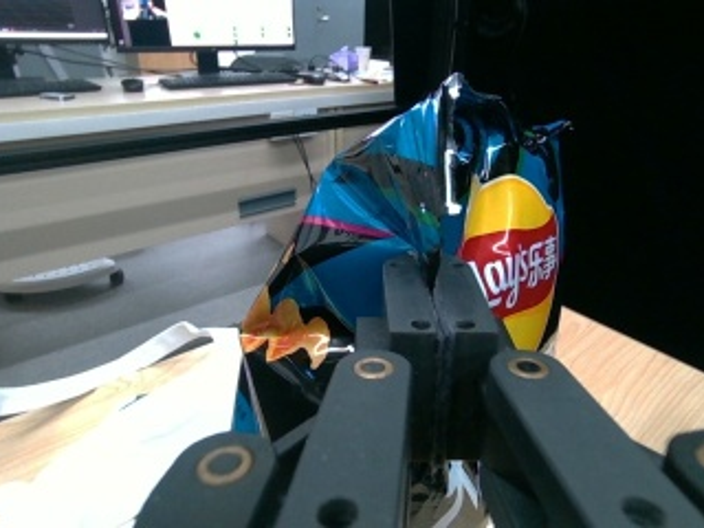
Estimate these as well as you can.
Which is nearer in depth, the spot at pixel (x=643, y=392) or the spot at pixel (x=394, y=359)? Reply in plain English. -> The spot at pixel (x=394, y=359), I think.
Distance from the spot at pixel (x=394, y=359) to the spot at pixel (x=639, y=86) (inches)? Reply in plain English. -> Around 53.1 in, point to point.
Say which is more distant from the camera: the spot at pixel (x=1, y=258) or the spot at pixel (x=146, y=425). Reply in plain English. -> Probably the spot at pixel (x=1, y=258).
